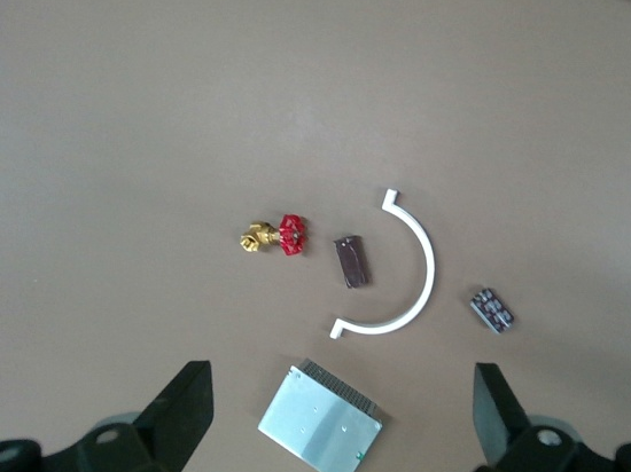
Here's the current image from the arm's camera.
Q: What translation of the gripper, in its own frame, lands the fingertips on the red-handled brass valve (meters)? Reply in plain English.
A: Estimate: 0.106 meters to the left, 0.004 meters up and 0.394 meters forward.
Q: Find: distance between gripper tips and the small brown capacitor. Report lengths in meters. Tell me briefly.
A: It's 0.379 meters.
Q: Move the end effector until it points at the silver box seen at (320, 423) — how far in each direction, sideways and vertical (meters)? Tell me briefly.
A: About 0.052 meters to the left and 0.222 meters down.
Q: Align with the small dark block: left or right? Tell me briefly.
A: Easy: right.
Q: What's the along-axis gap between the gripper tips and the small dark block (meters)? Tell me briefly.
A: The small dark block: 0.342 meters.
